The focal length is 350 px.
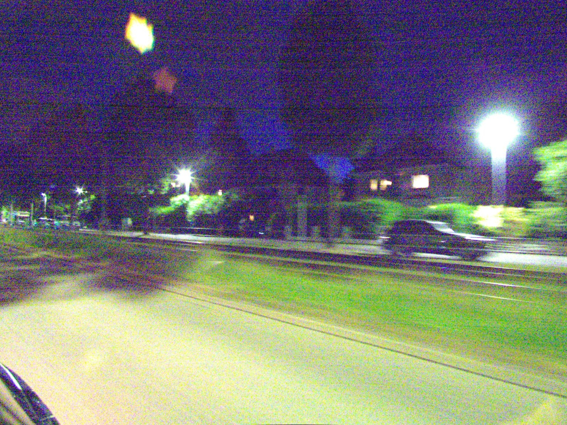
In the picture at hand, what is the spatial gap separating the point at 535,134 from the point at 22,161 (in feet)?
213

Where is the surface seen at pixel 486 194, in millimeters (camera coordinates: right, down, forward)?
(19848, -1677, 33658)

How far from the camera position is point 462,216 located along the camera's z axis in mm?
19269

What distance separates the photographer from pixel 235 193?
39917 millimetres

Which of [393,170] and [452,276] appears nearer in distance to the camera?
[452,276]

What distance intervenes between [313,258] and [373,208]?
1091 centimetres

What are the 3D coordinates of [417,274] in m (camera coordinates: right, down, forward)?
(3.82, 1.71, 9.91)

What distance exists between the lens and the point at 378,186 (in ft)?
112

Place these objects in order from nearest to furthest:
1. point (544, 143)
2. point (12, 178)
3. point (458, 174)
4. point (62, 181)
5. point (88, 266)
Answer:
point (88, 266), point (544, 143), point (458, 174), point (62, 181), point (12, 178)

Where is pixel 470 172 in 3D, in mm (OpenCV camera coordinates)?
(16619, -3429, 30630)

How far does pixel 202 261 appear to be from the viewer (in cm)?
821

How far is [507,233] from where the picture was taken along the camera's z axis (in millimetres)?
18360

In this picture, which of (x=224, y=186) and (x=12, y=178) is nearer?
(x=224, y=186)

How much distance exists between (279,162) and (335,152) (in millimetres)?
30185

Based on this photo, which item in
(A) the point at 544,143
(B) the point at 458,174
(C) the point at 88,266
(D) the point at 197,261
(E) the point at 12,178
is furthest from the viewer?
(E) the point at 12,178

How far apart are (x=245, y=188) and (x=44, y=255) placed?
29.5 metres

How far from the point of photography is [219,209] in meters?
35.2

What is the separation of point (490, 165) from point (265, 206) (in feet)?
155

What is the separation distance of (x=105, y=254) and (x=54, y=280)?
354cm

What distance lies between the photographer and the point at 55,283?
28.8 feet

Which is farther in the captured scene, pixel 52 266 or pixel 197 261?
pixel 52 266

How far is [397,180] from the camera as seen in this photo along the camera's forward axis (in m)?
28.3

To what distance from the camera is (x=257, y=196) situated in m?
40.1
